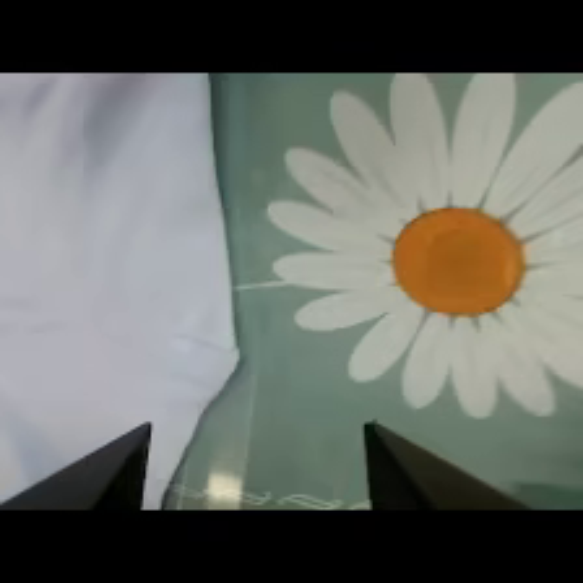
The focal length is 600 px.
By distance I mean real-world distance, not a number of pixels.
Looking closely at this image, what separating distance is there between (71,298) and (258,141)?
109 millimetres

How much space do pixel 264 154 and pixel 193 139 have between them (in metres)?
0.02

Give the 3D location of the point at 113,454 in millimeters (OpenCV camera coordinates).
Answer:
(-39, 36, 166)

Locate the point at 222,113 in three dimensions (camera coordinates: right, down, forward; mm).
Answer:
(-9, -65, 183)

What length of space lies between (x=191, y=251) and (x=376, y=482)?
0.321 ft

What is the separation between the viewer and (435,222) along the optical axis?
0.18 m

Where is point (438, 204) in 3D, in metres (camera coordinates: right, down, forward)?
(0.055, -0.036, 0.177)

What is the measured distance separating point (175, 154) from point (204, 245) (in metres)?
0.04

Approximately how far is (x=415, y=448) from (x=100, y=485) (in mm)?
87

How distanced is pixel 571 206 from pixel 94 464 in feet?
0.49

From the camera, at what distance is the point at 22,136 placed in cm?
21.1

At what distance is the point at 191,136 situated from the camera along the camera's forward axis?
18.7 centimetres

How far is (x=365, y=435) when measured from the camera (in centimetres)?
19.3

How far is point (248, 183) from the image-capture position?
0.638 feet

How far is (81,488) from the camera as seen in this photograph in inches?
5.59

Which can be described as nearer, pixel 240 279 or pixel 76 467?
pixel 76 467

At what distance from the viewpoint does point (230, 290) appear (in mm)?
220

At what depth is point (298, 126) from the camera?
0.577 feet

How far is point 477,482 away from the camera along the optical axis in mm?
147
